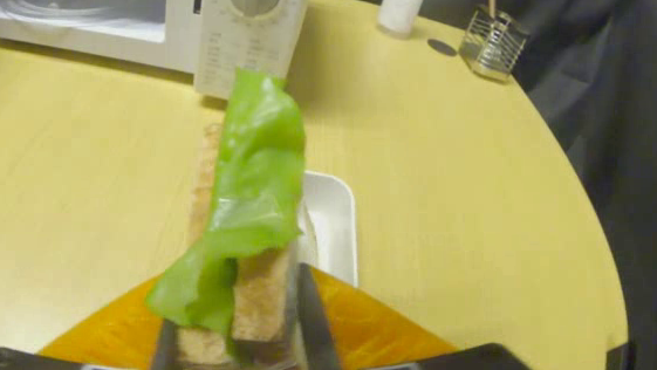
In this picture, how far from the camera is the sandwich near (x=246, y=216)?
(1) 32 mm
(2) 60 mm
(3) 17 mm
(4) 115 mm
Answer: (4) 115 mm
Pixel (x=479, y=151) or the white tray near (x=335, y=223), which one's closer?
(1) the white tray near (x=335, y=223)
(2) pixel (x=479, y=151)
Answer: (1) the white tray near (x=335, y=223)
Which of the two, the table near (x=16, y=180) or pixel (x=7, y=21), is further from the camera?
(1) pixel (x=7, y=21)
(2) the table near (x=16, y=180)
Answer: (1) pixel (x=7, y=21)
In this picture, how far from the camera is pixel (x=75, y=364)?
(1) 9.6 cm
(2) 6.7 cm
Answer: (2) 6.7 cm
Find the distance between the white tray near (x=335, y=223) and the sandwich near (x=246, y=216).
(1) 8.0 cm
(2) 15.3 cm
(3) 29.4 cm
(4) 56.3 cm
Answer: (2) 15.3 cm
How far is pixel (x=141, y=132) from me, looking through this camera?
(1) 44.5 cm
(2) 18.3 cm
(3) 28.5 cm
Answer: (3) 28.5 cm
